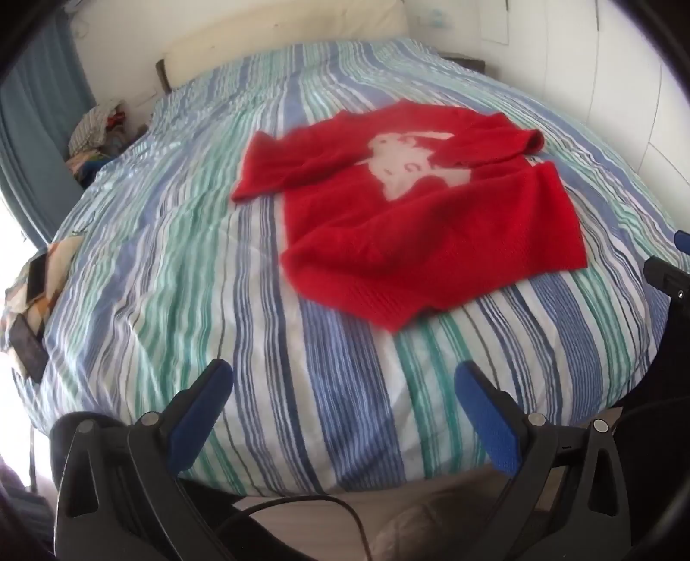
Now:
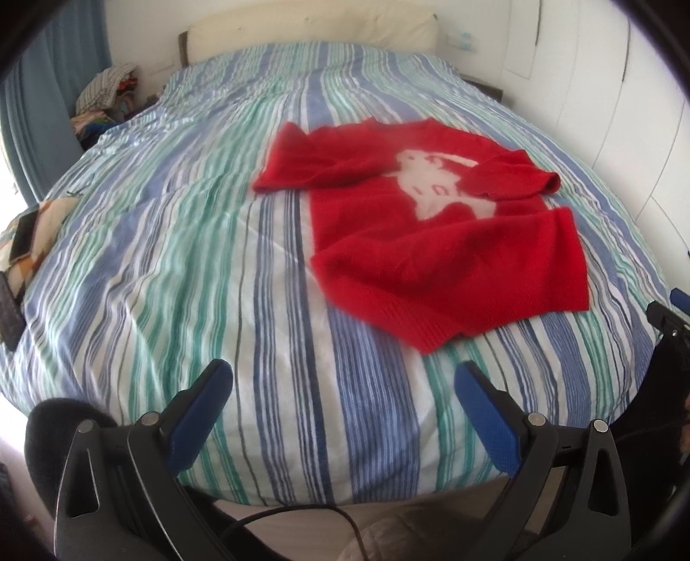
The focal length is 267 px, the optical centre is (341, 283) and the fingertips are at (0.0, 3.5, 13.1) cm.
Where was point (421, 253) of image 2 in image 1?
[383, 233]
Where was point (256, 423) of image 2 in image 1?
[238, 414]
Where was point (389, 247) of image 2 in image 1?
[351, 232]
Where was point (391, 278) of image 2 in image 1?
[355, 263]
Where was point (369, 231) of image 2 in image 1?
[337, 221]
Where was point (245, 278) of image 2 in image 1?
[226, 283]
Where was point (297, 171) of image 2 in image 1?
[269, 176]
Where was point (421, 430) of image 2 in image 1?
[393, 411]
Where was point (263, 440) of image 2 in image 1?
[245, 430]
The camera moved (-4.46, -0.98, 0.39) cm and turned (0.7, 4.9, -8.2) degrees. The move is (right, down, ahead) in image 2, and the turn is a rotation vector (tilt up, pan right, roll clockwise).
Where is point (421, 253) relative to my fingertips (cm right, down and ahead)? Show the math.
Match in image 1: (383, 233)
Lens distortion: small
With the camera's turn undone = (383, 233) rotated by (-0.7, -4.9, 8.2) degrees = (366, 242)
Parallax in x = 366 - 421 = -55 px
Pixels from centre = 366 - 341 = 25 px
Depth = (focal length * move right - pixels from centre * move ahead) / parallax = (267 * (-4.46) - 25 * 0.39) / (-55) = (-1190.82 - 9.75) / (-55) = -1200.57 / (-55) = 21.8 cm
Right of the camera: about 6.8 cm
Down from the camera: about -2.6 cm
From the fingertips = (right, down, depth) - fingertips = (6.8, -2.6, 21.8) - (0.0, 3.5, 13.1) = (6.8, -6.1, 8.7) cm
Between the fingers? no
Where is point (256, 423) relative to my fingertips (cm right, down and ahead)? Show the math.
Match in image 1: (238, 414)
Lens distortion: too large to triangulate
Estimated depth: about 15.3 cm
Right of the camera: about -5.6 cm
Down from the camera: about 9.2 cm
From the fingertips = (right, down, depth) - fingertips = (-5.6, 9.2, 15.3) - (0.0, 3.5, 13.1) = (-5.6, 5.7, 2.2) cm
Between the fingers? no
